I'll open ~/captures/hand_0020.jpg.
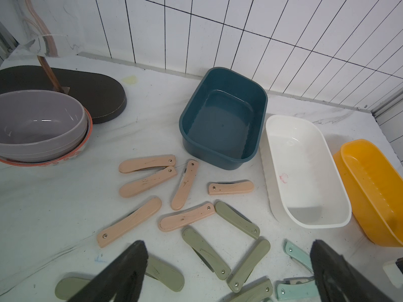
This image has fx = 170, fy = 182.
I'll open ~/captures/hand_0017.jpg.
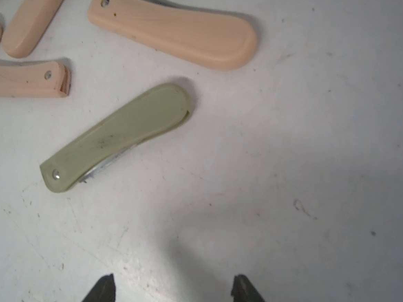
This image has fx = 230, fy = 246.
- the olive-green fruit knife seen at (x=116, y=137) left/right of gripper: Left.
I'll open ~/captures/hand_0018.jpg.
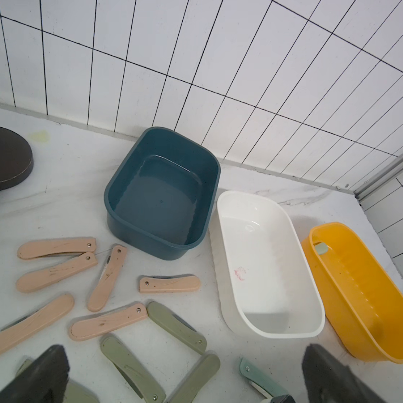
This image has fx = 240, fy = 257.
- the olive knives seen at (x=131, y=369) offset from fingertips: Left: 58 mm, then down: 200 mm, then forward: 124 mm.
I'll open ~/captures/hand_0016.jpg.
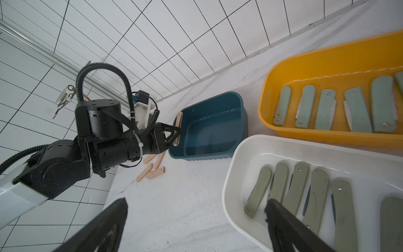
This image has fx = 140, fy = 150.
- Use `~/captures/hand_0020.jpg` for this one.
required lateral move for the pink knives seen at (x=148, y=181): Left.
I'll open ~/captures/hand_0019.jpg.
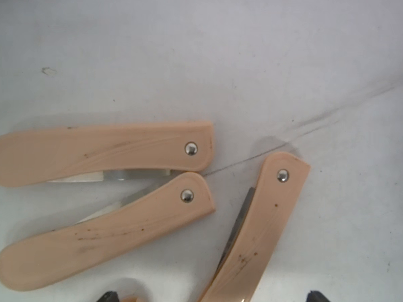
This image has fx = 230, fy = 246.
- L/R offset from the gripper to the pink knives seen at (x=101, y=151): Left: 46 mm.
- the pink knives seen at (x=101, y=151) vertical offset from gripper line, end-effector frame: Up: 52 mm.
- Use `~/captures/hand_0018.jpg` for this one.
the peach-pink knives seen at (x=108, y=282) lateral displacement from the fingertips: Left: 99 mm.
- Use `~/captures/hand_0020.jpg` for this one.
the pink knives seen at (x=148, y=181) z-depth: 306 mm.
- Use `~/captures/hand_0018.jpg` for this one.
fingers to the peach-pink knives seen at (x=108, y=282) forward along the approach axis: 204 mm.
